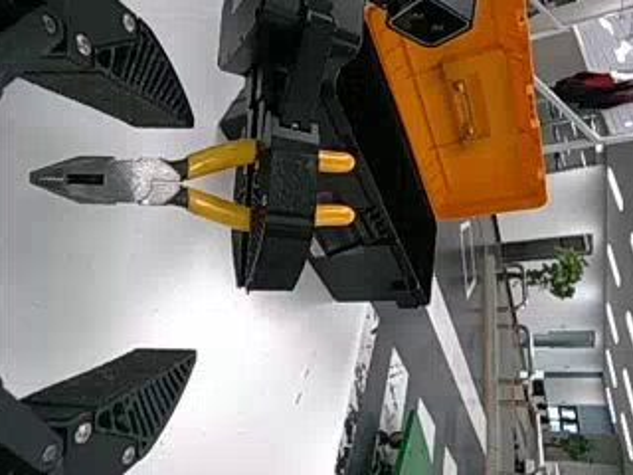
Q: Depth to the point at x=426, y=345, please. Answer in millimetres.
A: 3807 millimetres
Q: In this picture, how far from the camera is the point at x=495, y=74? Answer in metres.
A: 0.55 metres
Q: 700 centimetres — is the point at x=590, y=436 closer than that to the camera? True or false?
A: False
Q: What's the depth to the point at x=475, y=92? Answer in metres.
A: 0.58 metres
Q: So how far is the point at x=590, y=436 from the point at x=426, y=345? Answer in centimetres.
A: 919 centimetres
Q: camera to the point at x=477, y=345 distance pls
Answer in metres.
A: 6.28 metres
